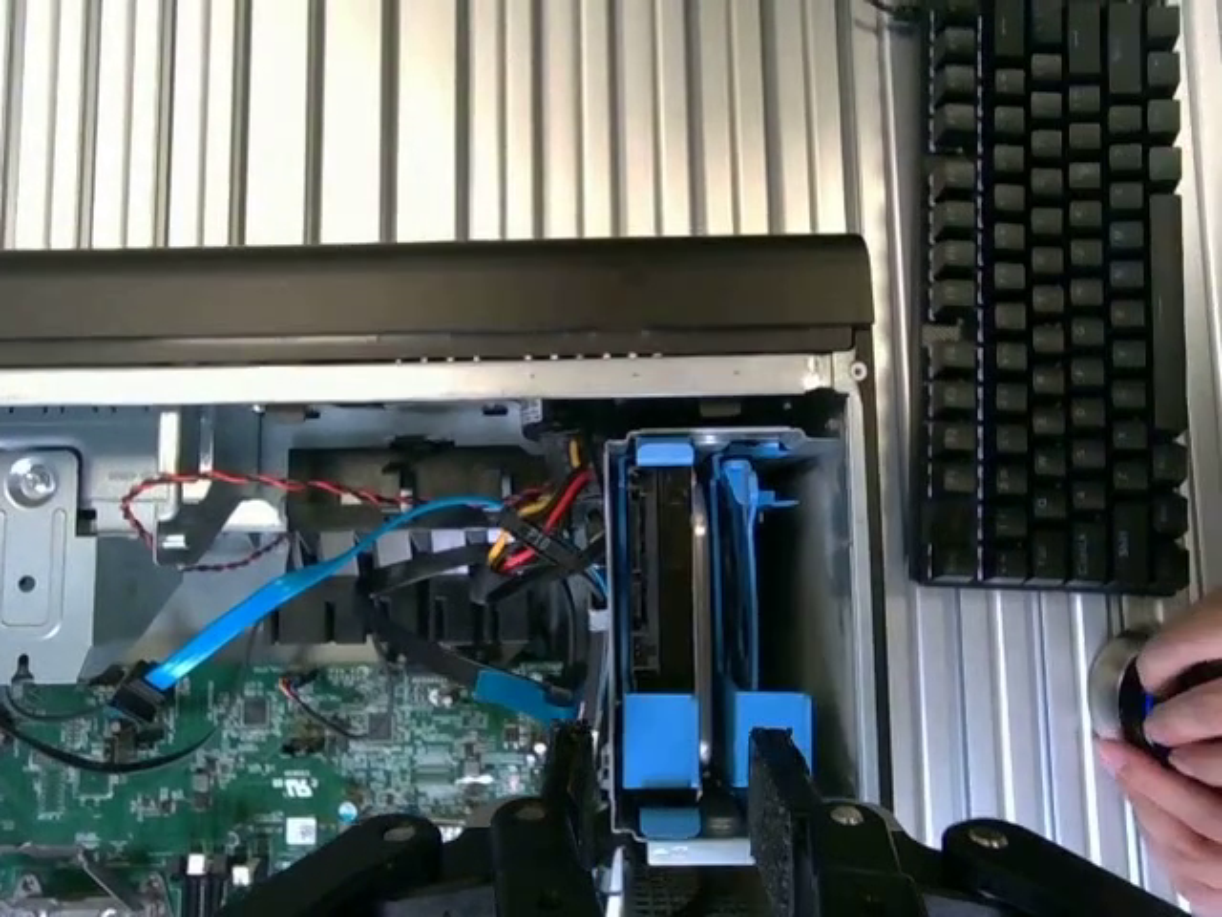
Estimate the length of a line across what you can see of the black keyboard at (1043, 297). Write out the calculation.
Actual span ~ 11.9 cm
Endpoints: (925, 297), (1182, 297)
Apparent span = 1182 - 925 = 257 px
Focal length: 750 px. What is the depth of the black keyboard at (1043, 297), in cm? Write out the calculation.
Depth = focal length * actual span / apparent span = 750 * 11.9 / 257 = 34.7 cm
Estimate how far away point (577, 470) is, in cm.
22.7
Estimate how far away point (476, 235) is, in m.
0.390
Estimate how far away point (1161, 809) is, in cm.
33.6
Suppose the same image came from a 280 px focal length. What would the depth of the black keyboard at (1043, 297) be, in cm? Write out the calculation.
Depth = focal length * actual span / apparent span = 280 * 11.9 / 257 = 13.0 cm
